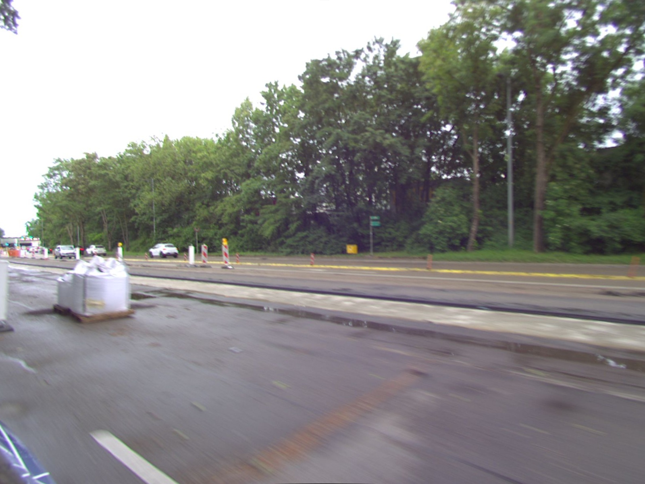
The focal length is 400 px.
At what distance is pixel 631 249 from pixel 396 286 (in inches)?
563

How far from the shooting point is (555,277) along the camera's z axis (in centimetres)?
1359

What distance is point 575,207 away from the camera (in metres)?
20.4

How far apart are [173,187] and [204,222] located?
6.69m

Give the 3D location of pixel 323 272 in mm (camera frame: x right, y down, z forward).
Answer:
(64, 1392, 18846)

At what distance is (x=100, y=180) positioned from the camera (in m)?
59.6

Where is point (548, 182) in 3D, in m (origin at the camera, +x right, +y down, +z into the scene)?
(12.98, -3.31, 22.92)

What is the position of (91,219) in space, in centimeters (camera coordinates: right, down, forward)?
(-4227, -401, 7411)

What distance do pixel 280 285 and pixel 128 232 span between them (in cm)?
5696

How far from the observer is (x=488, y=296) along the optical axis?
962cm

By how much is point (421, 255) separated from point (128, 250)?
161ft

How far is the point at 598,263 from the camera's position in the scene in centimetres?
1836

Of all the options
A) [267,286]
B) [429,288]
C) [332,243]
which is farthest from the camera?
[332,243]

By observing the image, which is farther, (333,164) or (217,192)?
(217,192)

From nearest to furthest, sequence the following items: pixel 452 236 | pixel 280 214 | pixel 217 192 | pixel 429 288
pixel 429 288, pixel 452 236, pixel 280 214, pixel 217 192

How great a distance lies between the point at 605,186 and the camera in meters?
22.4

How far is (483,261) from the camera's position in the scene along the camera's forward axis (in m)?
22.3

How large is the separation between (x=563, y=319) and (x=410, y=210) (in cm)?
2635

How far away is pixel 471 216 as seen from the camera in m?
25.2

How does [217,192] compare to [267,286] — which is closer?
[267,286]

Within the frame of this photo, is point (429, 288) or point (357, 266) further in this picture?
point (357, 266)

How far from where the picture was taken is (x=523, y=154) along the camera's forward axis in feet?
88.0

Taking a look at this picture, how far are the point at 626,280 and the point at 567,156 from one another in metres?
11.8
